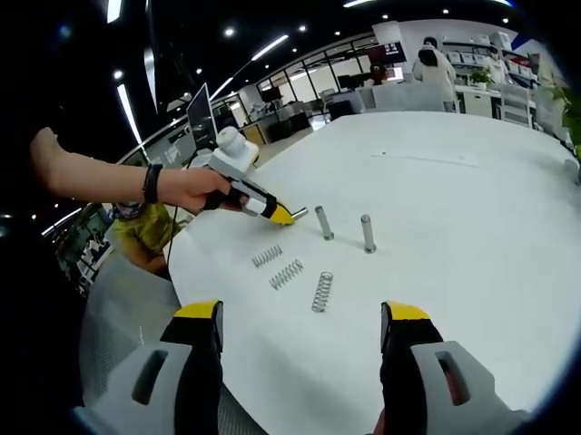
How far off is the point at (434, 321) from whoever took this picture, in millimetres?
145 mm

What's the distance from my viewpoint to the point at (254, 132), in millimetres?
4625 mm

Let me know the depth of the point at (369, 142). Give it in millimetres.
566 mm

